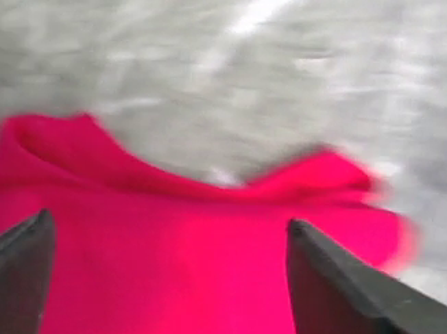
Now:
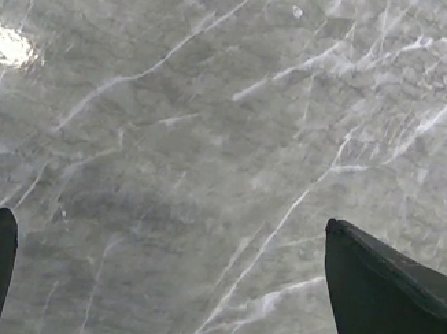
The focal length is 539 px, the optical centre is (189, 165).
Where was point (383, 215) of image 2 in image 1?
[190, 161]
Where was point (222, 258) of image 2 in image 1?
out of view
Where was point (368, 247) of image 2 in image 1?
on the gripper
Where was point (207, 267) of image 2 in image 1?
out of view
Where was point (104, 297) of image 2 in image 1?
out of view
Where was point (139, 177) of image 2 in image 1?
out of view
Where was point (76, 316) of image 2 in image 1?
out of view
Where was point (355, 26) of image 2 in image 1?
out of view
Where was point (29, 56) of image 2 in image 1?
out of view
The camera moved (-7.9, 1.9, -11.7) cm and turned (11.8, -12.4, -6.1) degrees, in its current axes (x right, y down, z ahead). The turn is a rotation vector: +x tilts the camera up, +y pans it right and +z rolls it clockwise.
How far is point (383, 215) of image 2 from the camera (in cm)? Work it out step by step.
In image 1: (190, 161)
Lens distortion: small
Corrected for the turn = (190, 161) rotated by (-11.8, 12.4, 6.1) degrees = (304, 282)
Disparity in x = 304 - 383 = -79 px
Pixels from centre = 304 - 189 = 115 px
Depth = (focal length * move right - pixels from centre * move ahead) / disparity = (539 * (-7.9) - 115 * (-11.7)) / (-79) = (-4258.1 - (-1345.5)) / (-79) = -2912.6 / (-79) = 36.9 cm
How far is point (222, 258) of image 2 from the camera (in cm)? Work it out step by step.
In image 1: out of view, so can't triangulate
Depth: about 32.4 cm
